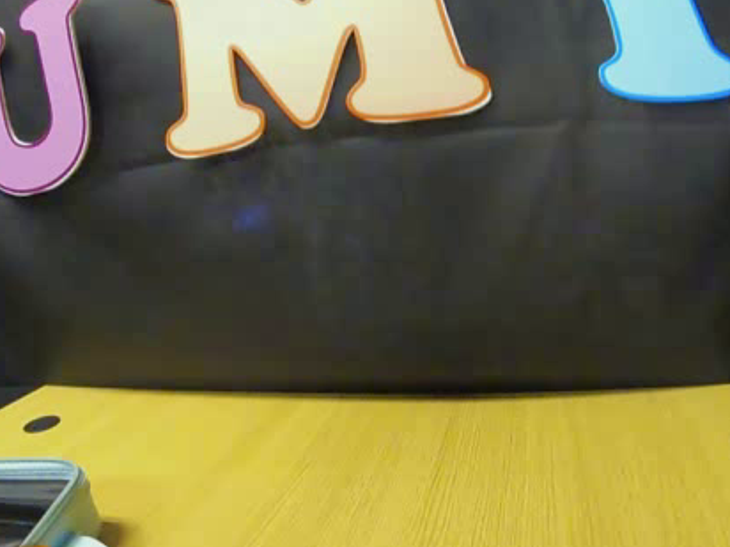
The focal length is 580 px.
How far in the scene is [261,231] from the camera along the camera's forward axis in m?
0.674

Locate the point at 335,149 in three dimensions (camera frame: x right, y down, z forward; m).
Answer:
(-0.031, -0.161, 0.636)

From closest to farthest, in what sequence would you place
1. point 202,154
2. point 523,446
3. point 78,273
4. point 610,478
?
point 610,478
point 523,446
point 202,154
point 78,273

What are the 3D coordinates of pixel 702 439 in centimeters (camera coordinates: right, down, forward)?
(34.3, 17.3, 47.7)

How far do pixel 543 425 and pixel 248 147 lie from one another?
0.485 m

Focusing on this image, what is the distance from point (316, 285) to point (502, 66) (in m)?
0.364

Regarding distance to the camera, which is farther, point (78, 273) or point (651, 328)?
point (78, 273)

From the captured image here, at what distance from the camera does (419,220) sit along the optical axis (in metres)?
0.637

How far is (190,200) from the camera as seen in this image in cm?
68.0

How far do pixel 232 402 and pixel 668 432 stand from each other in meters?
0.530

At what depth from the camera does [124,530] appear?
43.0 centimetres

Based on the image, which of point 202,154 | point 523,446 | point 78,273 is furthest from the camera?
point 78,273

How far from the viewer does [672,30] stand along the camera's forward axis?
537 mm

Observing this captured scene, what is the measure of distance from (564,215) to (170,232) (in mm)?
473

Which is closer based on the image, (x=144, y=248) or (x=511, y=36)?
(x=511, y=36)

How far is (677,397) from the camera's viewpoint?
0.581 m

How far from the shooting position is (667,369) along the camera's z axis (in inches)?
24.44

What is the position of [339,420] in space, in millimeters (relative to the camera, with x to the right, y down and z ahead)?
(-28, 189, 627)

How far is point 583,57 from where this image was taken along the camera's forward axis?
0.567 m

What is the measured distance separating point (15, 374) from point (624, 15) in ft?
3.525

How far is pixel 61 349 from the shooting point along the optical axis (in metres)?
0.786

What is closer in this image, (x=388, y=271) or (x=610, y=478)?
(x=610, y=478)

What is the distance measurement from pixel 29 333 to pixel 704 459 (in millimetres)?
928
